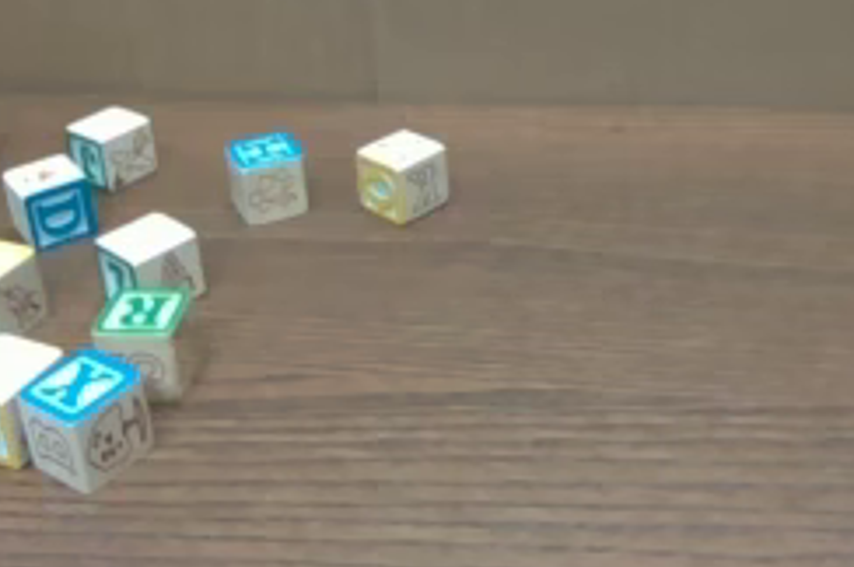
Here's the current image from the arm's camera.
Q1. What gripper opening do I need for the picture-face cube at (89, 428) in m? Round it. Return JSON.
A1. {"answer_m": 0.04}

